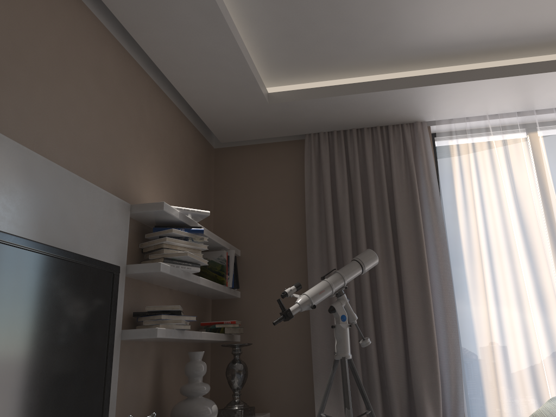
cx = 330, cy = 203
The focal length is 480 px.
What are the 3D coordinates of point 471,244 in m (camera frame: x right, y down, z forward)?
(1.04, 0.30, 3.51)

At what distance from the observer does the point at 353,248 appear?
363 cm

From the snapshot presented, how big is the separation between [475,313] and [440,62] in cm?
179

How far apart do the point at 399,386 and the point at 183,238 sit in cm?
171

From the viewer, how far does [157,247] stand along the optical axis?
2645mm

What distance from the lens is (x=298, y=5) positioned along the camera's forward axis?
2739 mm

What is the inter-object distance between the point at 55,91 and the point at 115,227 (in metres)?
0.70

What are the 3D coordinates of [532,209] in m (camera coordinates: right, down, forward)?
(1.48, 0.04, 3.51)

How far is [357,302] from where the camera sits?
349 cm

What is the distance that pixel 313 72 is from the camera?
11.1ft

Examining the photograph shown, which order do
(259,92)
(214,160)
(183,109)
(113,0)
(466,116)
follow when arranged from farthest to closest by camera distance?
(214,160) > (466,116) > (183,109) > (259,92) > (113,0)

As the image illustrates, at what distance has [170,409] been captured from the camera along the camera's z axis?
2.90 metres

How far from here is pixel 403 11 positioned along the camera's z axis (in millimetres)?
2830

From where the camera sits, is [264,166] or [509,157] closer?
[509,157]

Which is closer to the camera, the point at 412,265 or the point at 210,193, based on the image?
the point at 412,265

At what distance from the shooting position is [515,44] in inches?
126

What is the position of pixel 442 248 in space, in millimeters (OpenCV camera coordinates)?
(816, 331, 3493)

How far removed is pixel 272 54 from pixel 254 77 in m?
0.22

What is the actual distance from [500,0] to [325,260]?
6.86 ft

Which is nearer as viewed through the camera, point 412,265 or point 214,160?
point 412,265

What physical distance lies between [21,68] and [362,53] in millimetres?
2009

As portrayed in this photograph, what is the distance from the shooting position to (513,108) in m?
3.69

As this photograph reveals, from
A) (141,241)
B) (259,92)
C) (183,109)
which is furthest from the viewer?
(183,109)
